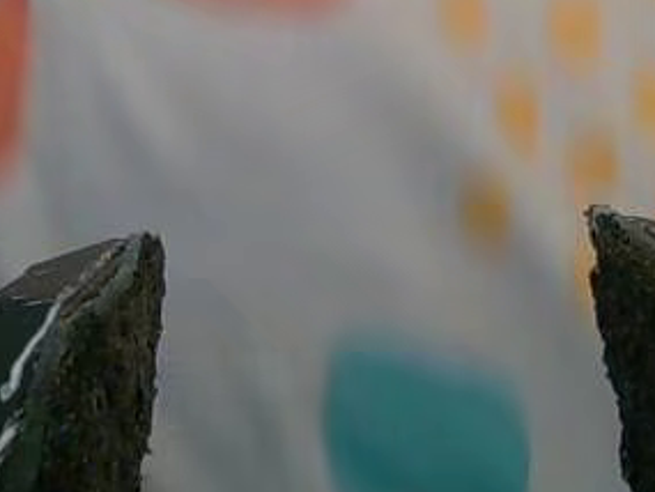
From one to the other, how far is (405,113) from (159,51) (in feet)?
0.20

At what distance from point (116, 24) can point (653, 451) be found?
0.17 meters

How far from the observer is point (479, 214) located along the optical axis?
0.20 meters

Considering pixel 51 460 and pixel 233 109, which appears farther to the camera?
pixel 233 109

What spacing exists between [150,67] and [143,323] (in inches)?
4.85

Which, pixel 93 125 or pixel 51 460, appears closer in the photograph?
pixel 51 460

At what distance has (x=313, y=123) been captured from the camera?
0.678 feet

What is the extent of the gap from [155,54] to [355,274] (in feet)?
0.23

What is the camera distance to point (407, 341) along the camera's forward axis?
208mm

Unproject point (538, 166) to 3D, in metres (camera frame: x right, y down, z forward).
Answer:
(0.045, -0.017, 0.202)

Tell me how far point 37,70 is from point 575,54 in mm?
127

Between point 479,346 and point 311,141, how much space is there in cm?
5.7

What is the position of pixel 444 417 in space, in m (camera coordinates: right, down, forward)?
(0.025, 0.037, 0.211)

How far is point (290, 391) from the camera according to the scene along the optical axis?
8.52 inches

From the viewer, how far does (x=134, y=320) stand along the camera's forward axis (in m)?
0.10

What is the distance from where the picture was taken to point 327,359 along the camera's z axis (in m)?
0.21

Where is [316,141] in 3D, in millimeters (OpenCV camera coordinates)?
(-3, -23, 207)

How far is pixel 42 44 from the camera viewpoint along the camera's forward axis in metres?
0.22

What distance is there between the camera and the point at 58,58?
0.22m

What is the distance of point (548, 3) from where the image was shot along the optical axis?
0.687 ft
